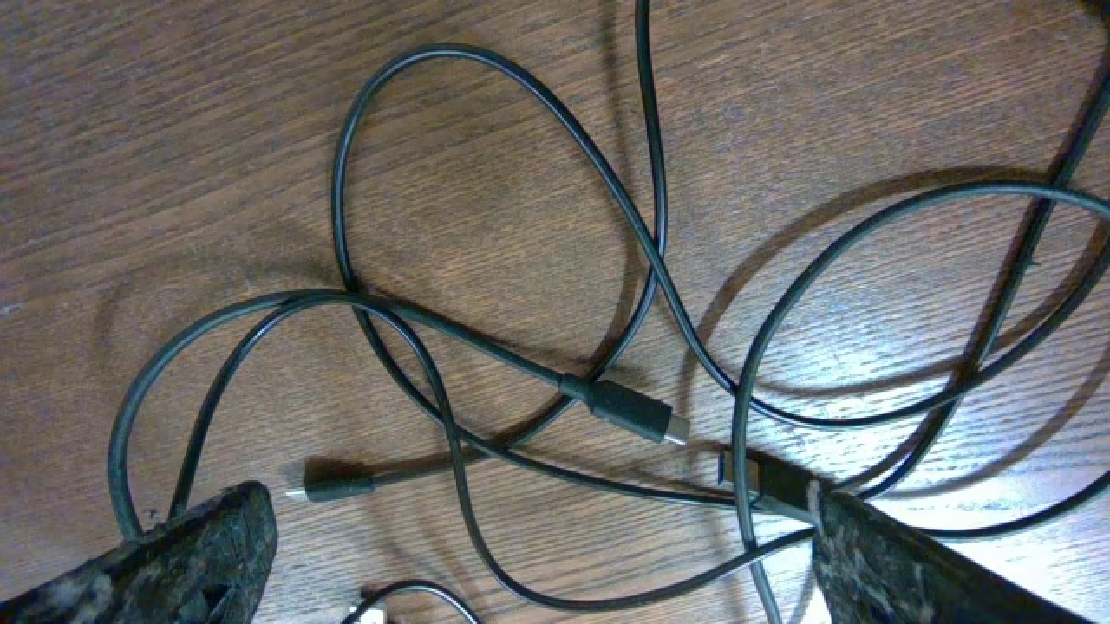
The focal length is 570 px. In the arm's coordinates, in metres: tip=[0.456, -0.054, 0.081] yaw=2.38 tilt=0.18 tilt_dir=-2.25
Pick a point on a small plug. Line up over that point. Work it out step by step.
Small plug: at (621, 406)
Where the gripper would land: (555, 352)
Gap right in the picture ≈ 0.020 m
Gap up in the picture ≈ -0.014 m
Picture right, in the arm's axes = (cos(yaw), sin(yaw)) = (cos(2.38), sin(2.38)) = (-0.724, 0.690)
Picture up, in the arm's axes = (-sin(yaw), cos(yaw)) = (-0.690, -0.724)
Move = gap right · picture right + gap up · picture up = 0.020 · (-0.724, 0.690) + (-0.014) · (-0.690, -0.724) = (-0.005, 0.024) m
New position = tip + move = (0.456, -0.054) + (-0.005, 0.024) = (0.451, -0.030) m
Length of the move = √((-0.005)² + 0.024²) = 0.025 m
Lined up to begin with (within 0.02 m)? 0.025 ≥ 0.02, so no
